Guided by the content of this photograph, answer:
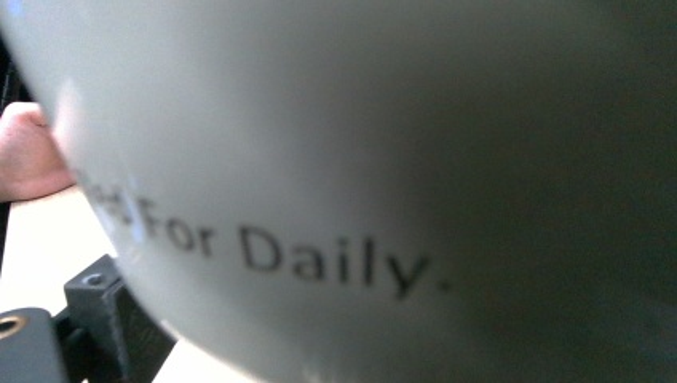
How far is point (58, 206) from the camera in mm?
335

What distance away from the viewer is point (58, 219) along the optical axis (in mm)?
316

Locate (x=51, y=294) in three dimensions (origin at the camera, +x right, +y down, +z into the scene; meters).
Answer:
(-0.197, 0.071, 0.237)

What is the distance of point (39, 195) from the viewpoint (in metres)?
0.343

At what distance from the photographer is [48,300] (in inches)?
9.11

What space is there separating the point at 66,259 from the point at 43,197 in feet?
0.422

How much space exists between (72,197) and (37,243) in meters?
0.077

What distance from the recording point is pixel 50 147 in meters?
0.328

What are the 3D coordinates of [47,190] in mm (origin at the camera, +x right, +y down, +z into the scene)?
(-292, 0, 346)

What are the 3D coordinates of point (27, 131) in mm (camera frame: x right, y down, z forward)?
(-277, -53, 307)

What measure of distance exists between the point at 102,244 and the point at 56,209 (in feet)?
0.308

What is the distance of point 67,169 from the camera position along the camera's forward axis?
355mm

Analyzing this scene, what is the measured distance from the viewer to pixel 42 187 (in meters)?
0.340

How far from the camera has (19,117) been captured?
0.302 m

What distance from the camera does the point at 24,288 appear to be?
9.56 inches
